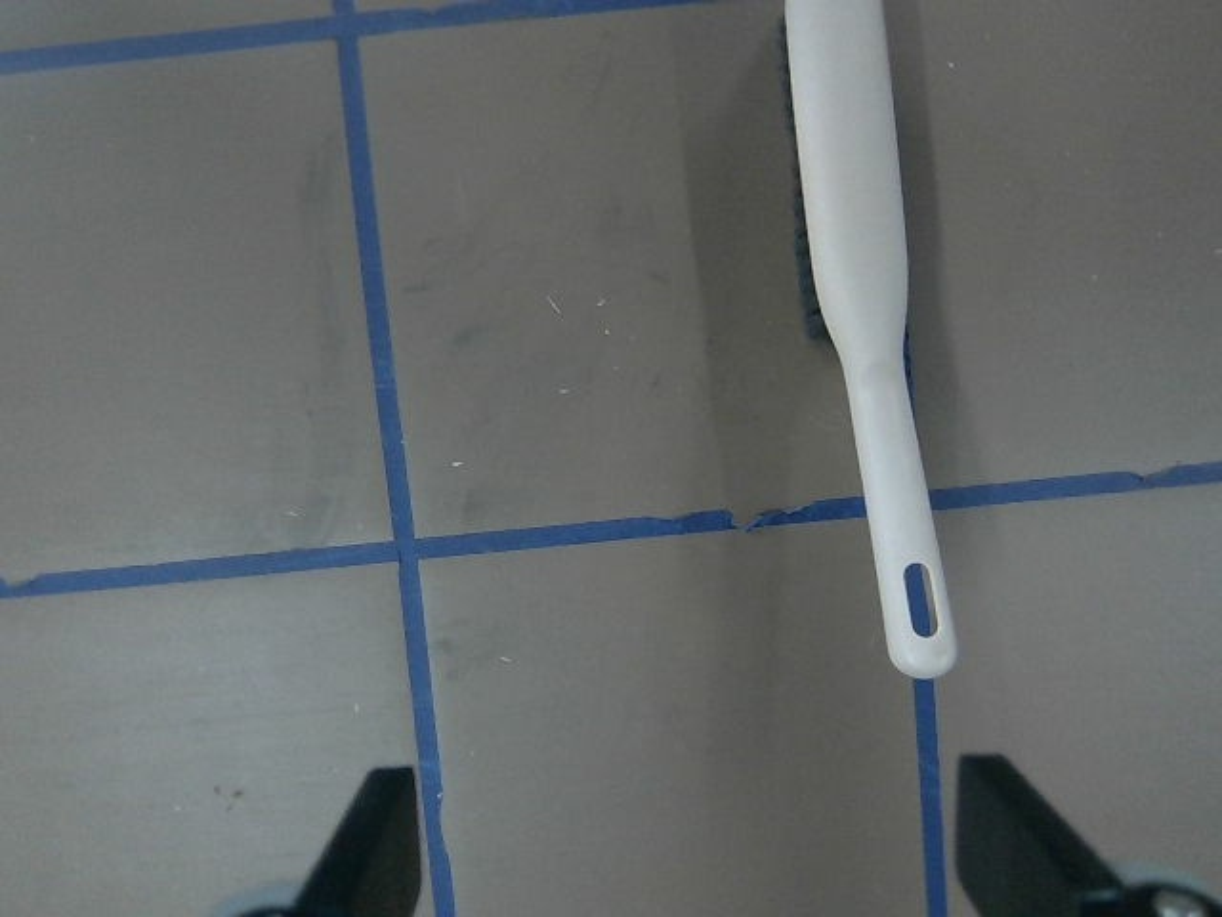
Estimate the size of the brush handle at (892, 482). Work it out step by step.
Actual size ≈ 12.1 cm
Edge pixels: (872, 366), (927, 677)
Size in pixels = √((927 - 872)² + (677 - 366)²) = 316 px
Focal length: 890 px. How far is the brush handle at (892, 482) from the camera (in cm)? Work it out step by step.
Depth = focal length · actual size / size in pixels = 890 · 12.1 / 316 = 34.1 cm
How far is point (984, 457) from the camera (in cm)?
41.3
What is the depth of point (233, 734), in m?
0.42
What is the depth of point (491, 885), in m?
0.43
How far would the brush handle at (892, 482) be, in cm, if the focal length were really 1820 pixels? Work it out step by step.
Depth = focal length · actual size / size in pixels = 1820 · 12.1 / 316 = 69.7 cm
